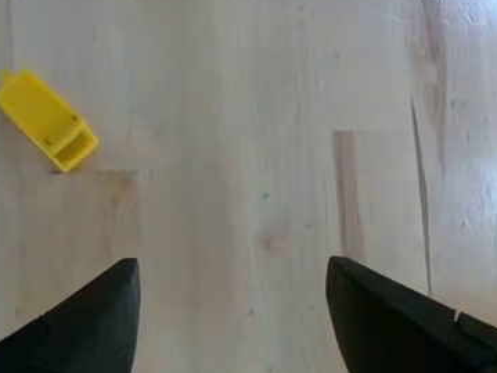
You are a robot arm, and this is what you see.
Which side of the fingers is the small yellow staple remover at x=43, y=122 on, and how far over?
left by 6.4 cm
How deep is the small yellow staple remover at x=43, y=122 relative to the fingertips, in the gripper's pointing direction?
about 5.7 cm
